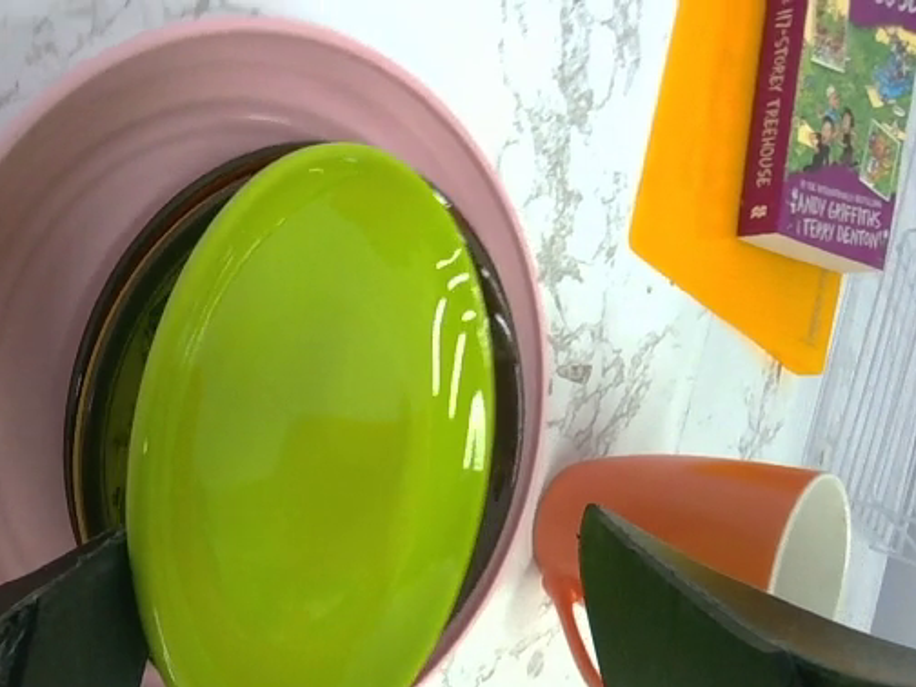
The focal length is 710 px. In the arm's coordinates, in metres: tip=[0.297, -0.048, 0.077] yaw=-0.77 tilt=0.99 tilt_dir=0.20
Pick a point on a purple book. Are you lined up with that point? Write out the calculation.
Purple book: at (836, 59)
Where the gripper would land if lowered vertically: (336, 519)
Offset right in the picture ≈ 0.374 m
Offset up in the picture ≈ 0.201 m
Picture right, in the arm's axes = (cos(yaw), sin(yaw)) = (cos(-0.77), sin(-0.77)) = (0.718, -0.696)
Picture up, in the arm's axes = (-sin(yaw), cos(yaw)) = (0.696, 0.718)
Move = offset right × picture right + offset up × picture up = 0.374 × (0.718, -0.696) + 0.201 × (0.696, 0.718) = (0.408, -0.116) m
Target = tip + move = (0.297, -0.048) + (0.408, -0.116) = (0.705, -0.164) m
Length of the move = √(0.408² + (-0.116)²) = 0.424 m
Lined up (within 0.02 m)? 0.424 ≥ 0.02, so no
